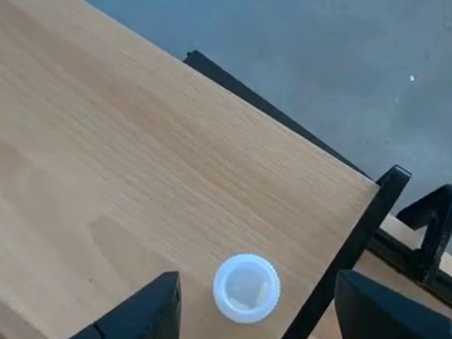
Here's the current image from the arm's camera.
**Question:** Tell me how much farther the gripper must advance to line up with the small white-capped bottle located at 246,289.
**Answer:** about 7.4 centimeters

**Question:** To get my fingers lined up with the small white-capped bottle located at 246,289, which way and how far do I move sideways?
**Answer:** left 0.1 centimeters

